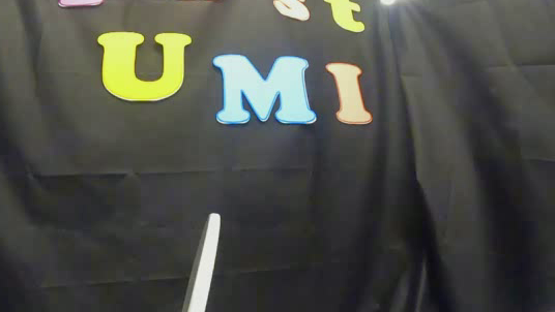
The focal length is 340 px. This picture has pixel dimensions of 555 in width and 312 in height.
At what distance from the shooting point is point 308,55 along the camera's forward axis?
1.433 m

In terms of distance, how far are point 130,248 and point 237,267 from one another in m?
0.372

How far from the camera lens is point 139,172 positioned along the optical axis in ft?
3.445

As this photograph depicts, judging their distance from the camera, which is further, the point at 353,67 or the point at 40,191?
the point at 353,67

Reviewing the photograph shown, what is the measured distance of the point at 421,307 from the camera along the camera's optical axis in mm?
1083

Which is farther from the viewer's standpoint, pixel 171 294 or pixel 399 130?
pixel 399 130

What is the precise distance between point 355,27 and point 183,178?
1232 mm

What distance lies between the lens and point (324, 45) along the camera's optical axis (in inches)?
58.39

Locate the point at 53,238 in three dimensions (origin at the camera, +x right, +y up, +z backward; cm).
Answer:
(-70.3, -27.4, -87.0)

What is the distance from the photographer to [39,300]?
30.74 inches

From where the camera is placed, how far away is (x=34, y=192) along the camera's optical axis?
0.870 metres

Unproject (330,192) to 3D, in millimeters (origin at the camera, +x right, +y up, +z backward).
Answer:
(209, -156, -1303)

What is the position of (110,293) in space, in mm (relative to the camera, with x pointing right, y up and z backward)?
(-528, -497, -899)

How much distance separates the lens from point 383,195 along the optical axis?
4.554 ft

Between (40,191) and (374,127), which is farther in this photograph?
(374,127)

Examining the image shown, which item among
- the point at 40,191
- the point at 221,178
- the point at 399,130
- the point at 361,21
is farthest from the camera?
the point at 361,21

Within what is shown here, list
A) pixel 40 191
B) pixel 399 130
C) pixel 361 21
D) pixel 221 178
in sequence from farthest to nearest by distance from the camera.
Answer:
pixel 361 21
pixel 399 130
pixel 221 178
pixel 40 191

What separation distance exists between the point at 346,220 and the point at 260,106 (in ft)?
1.958

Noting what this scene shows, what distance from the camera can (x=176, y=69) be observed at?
1.203 meters

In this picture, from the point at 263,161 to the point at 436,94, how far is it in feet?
2.859

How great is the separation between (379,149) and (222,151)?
0.690m

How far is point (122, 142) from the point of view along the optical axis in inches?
41.36

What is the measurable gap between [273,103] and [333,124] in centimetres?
26.3
